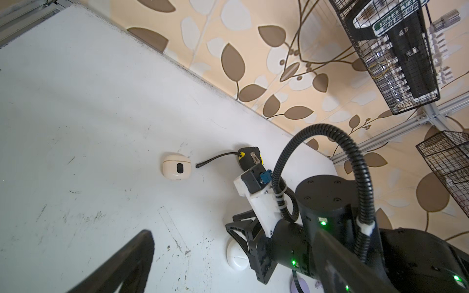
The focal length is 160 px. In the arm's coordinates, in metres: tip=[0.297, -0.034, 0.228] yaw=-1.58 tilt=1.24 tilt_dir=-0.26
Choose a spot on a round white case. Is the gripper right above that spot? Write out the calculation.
Round white case: pixel (237, 256)
Spot straight below the gripper: (140, 272)
Error right in the image ≈ 0.158 m
Error up in the image ≈ 0.027 m
Image right, in the arm's axes = (cos(yaw), sin(yaw)) = (cos(-1.58), sin(-1.58)) = (-0.009, -1.000)
Image up, in the arm's axes = (-sin(yaw), cos(yaw)) = (1.000, -0.009)
Move = error right × image right + error up × image up = 0.158 × (-0.009, -1.000) + 0.027 × (1.000, -0.009) = (0.026, -0.158) m
New position = tip + move = (0.297, -0.034) + (0.026, -0.158) = (0.323, -0.192) m
Distance to move = √(0.026² + (-0.158)²) = 0.160 m
Lined up (within 0.02 m)? 0.160 ≥ 0.02, so no
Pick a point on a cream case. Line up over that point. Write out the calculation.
Cream case: pixel (176, 166)
Spot straight below the gripper: (140, 272)
Error right in the image ≈ 0.006 m
Error up in the image ≈ 0.149 m
Image right, in the arm's axes = (cos(yaw), sin(yaw)) = (cos(-1.58), sin(-1.58)) = (-0.009, -1.000)
Image up, in the arm's axes = (-sin(yaw), cos(yaw)) = (1.000, -0.009)
Move = error right × image right + error up × image up = 0.006 × (-0.009, -1.000) + 0.149 × (1.000, -0.009) = (0.149, -0.007) m
New position = tip + move = (0.297, -0.034) + (0.149, -0.007) = (0.446, -0.041) m
Distance to move = √(0.149² + (-0.007)²) = 0.149 m
Lined up before the move (within 0.02 m)? 0.149 ≥ 0.02, so no
